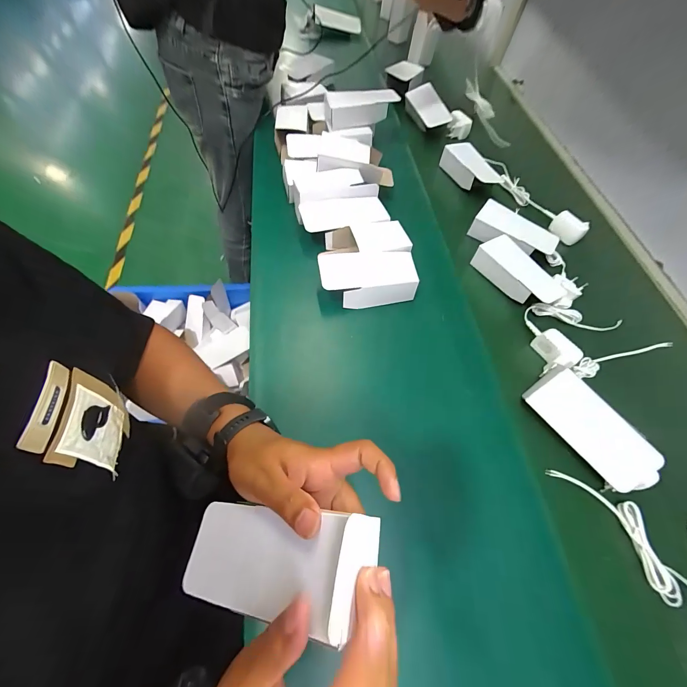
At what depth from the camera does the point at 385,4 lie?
44.00 inches

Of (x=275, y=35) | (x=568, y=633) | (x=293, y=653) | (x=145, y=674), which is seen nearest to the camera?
(x=293, y=653)

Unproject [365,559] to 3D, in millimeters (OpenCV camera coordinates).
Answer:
(14, 138, 202)

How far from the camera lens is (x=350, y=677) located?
0.448ft

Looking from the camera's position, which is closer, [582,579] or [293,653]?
[293,653]

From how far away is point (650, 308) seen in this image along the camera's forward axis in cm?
51.8

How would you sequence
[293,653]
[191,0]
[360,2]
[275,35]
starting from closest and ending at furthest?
[293,653] < [191,0] < [275,35] < [360,2]

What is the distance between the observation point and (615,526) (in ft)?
1.22

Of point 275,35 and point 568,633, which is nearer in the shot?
point 568,633

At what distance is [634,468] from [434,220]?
19.59 inches

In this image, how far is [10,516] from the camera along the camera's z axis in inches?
7.61

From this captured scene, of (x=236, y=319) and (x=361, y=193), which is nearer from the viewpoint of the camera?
(x=361, y=193)

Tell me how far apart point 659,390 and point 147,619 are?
0.79 metres

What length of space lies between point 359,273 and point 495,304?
252 mm

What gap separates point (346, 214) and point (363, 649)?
52.4cm

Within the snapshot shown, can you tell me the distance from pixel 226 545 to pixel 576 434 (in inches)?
16.01

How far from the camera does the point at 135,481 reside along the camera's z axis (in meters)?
0.30

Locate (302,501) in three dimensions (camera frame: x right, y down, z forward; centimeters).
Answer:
(-2.8, 10.7, 21.5)

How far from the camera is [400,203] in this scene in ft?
2.13

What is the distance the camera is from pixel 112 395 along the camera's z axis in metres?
0.28

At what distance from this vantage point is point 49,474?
208mm

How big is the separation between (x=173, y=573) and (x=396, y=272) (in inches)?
18.04

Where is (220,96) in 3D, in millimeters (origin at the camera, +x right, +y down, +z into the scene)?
(-250, -501, 643)
